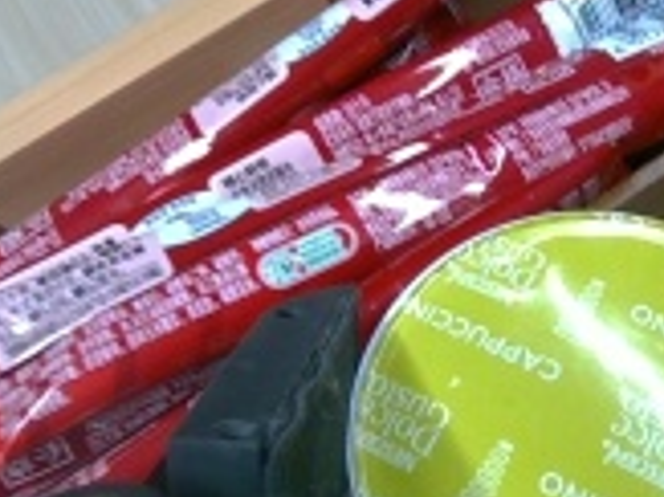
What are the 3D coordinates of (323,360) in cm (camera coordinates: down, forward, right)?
(1.0, 8.3, 0.0)

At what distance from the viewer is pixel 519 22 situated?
144 mm

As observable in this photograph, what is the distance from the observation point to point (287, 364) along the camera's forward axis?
0.266ft

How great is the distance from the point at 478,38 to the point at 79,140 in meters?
0.066

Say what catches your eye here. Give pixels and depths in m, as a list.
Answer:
- red sachets (266, 234): 0.125 m
- yellow-lidded capsule (596, 450): 0.080 m

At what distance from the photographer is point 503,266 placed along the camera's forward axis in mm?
89

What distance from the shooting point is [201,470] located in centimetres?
7.0

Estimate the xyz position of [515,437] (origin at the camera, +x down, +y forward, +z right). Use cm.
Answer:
(1.8, 8.2, 1.8)

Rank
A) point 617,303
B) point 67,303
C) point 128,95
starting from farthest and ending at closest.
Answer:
point 128,95 > point 67,303 > point 617,303

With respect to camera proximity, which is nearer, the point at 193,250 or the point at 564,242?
the point at 564,242

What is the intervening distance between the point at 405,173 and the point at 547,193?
20 millimetres

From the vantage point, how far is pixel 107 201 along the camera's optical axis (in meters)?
0.145

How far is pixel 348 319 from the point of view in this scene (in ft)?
0.298

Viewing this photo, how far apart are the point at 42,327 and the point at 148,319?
0.047 ft

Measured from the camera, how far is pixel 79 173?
0.515 ft

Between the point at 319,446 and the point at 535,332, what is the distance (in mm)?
24

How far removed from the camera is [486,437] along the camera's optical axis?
8.3cm

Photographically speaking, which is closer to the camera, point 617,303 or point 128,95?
point 617,303
